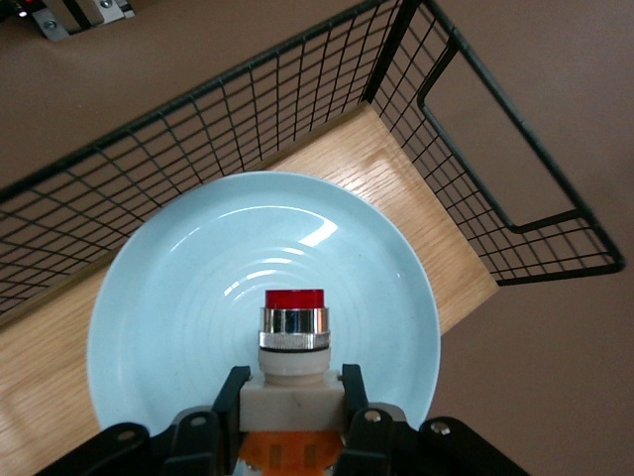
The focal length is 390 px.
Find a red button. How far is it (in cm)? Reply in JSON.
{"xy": [278, 297], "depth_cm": 15.0}
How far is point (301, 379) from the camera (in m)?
0.144
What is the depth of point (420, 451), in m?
0.106
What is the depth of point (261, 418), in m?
0.137
